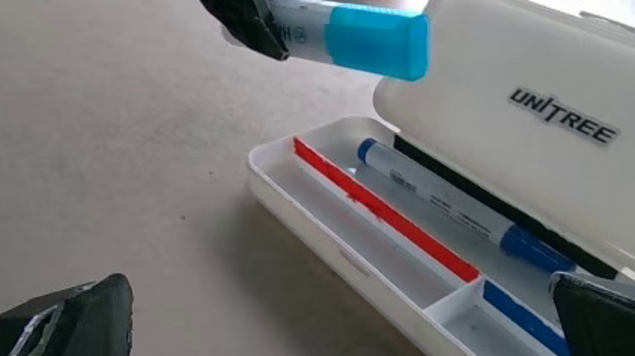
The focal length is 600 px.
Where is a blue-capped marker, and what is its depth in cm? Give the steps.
Position in the image: (373, 39)
Edges: (344, 65), (351, 4)
Size in the image = √((351 - 344)² + (65 - 4)²) = 61 px
True size ≈ 2.6 cm
Distance = focal length × true size / size in the image = 600 × 2.6 / 61 = 25.6 cm
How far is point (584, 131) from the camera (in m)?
0.246
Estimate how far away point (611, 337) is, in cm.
8.1
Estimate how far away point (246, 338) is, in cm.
24.3
